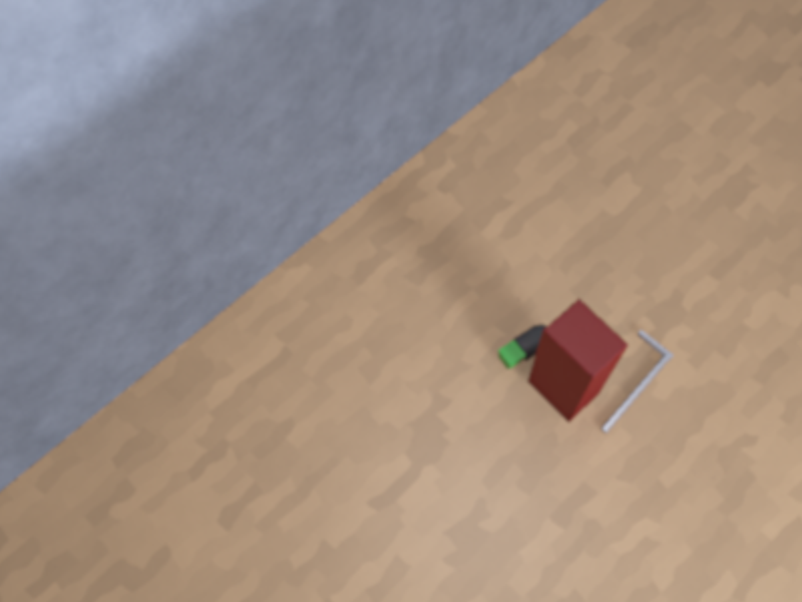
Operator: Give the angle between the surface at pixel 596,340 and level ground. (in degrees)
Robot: 0
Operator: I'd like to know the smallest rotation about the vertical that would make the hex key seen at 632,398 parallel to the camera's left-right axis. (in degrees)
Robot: 47
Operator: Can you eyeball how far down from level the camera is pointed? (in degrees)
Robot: 65
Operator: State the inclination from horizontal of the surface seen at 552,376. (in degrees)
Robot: 90
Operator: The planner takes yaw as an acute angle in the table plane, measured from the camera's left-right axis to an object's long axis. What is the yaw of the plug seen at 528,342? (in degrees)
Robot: 34
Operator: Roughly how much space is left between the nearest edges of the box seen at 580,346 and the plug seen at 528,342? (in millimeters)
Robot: 8
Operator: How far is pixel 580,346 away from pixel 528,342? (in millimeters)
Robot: 94
